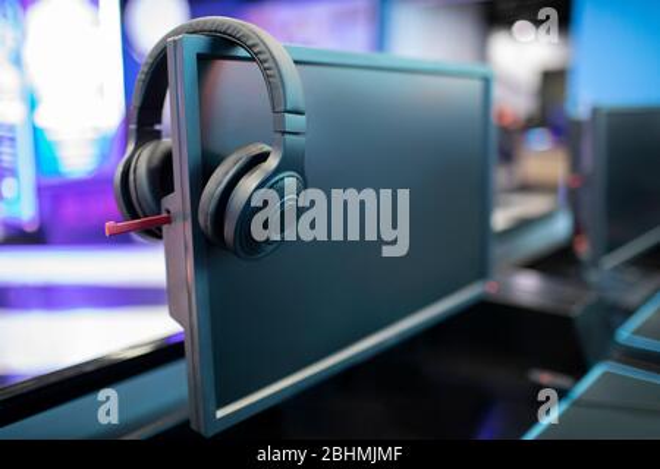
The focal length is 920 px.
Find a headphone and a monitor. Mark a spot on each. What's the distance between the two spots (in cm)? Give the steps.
Headphone: pixel (232, 169), depth: about 76.8 cm
Monitor: pixel (323, 279), depth: about 93.8 cm
Offset across the image: about 12.5 cm
Depth offset = 93.8 - 76.8 = 17.0 cm
Total distance = sqrt(offset across the image^2 + depth offset^2) = sqrt(12.5^2 + 17.0^2) = 21.1 cm
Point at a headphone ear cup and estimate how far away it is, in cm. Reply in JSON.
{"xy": [226, 186], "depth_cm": 76.4}
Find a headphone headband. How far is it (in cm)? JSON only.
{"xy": [244, 40], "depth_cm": 77.2}
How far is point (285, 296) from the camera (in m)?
0.893
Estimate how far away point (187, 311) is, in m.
0.796
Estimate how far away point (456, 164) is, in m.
1.126
